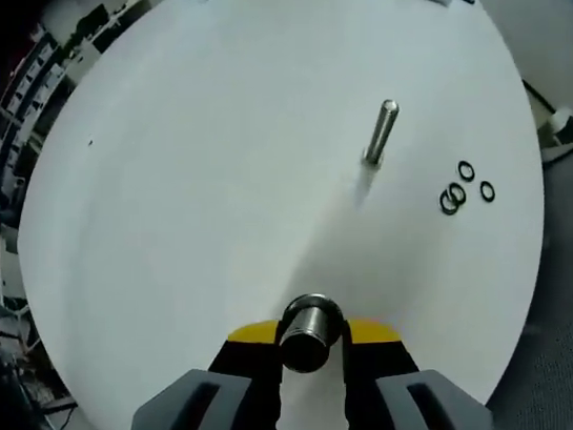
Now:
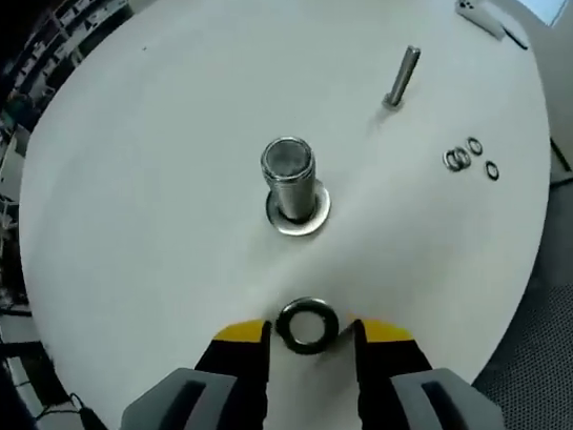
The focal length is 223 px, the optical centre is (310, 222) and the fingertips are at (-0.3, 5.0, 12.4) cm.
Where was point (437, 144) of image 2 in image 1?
[430, 188]
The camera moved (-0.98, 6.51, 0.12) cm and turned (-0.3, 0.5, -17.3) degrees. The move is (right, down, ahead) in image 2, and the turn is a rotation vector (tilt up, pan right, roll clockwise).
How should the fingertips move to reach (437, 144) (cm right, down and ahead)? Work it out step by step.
In image 1: (430, 188)
Lens distortion: too large to triangulate
Estimated depth ≈ 15.1 cm
Right of the camera ≈ 10.3 cm
Down from the camera ≈ -6.3 cm
Offset = (right, down, depth) - fingertips = (10.3, -6.3, 15.1) - (-0.3, 5.0, 12.4) = (10.6, -11.3, 2.7) cm
Would the fingertips close on that exact spot? no
